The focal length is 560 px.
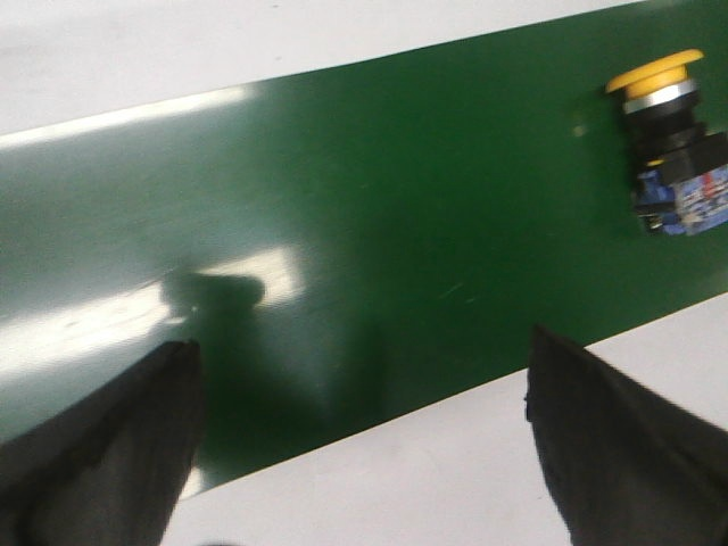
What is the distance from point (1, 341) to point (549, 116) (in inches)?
9.52

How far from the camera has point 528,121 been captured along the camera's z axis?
25.5cm

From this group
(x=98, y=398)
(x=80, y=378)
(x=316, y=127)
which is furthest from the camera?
(x=316, y=127)

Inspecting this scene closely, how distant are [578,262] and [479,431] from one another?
0.108 metres

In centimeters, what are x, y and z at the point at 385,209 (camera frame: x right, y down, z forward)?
(0.9, -1.6, 24.0)

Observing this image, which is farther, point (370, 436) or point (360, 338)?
point (370, 436)

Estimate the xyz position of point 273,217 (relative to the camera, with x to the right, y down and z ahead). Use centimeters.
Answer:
(-3.7, -1.2, 22.8)

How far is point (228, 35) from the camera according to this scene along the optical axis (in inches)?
11.11

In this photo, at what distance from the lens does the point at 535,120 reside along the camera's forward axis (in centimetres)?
25.6

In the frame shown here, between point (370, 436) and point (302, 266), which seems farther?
point (370, 436)

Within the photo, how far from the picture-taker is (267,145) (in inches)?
9.04

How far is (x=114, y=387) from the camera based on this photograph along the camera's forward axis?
0.289 feet

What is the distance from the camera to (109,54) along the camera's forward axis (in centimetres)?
26.9

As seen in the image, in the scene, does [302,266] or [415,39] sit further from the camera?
[415,39]

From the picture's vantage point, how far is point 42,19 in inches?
10.42

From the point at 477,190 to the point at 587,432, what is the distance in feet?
0.547

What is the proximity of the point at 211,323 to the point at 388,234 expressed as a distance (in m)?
0.081

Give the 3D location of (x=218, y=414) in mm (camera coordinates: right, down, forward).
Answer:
(-57, 65, 219)

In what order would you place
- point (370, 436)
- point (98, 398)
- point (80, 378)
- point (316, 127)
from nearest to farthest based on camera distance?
point (98, 398)
point (80, 378)
point (316, 127)
point (370, 436)

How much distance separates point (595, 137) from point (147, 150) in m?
0.198

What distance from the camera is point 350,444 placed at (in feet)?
0.941

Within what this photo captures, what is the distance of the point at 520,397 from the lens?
12.02 inches

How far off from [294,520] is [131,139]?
0.193 m
